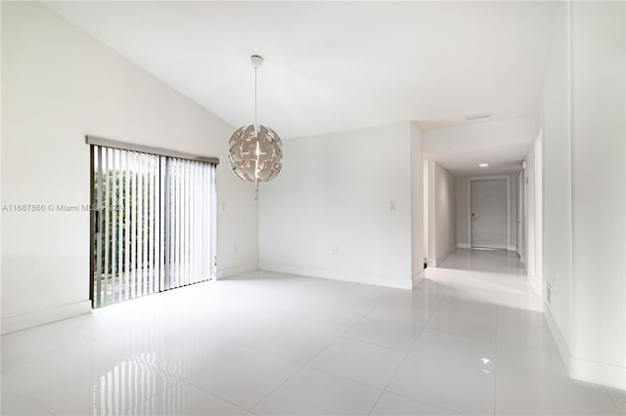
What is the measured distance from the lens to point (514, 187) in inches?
334

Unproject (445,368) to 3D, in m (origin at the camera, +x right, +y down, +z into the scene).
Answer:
(0.99, 1.20, 2.23)

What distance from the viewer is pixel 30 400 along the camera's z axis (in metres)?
1.88

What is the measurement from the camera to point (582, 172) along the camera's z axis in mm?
2113

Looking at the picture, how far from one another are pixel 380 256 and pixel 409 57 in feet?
9.37

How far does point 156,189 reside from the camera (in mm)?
4281

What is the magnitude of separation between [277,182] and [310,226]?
3.65 ft

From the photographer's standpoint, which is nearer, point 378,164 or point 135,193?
point 135,193

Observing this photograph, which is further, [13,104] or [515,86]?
[515,86]

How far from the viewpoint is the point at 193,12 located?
288 cm

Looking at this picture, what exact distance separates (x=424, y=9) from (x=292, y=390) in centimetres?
316

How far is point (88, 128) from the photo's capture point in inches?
139

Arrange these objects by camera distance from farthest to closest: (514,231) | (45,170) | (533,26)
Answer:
(514,231) > (45,170) > (533,26)

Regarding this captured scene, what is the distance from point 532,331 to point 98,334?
422 centimetres

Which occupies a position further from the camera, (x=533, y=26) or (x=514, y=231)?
(x=514, y=231)

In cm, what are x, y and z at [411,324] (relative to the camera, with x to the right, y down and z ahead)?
(102, 121, 310)

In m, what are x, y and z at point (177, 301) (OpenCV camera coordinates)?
(-1.80, 1.24, 3.96)

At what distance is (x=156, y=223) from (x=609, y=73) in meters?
4.91

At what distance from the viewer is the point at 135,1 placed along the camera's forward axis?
2.88 m

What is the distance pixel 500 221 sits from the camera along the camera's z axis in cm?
872

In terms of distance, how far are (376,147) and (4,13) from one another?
453 cm

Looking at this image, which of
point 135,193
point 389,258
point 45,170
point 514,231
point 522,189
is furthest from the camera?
point 514,231

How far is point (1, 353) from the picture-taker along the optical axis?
252 cm
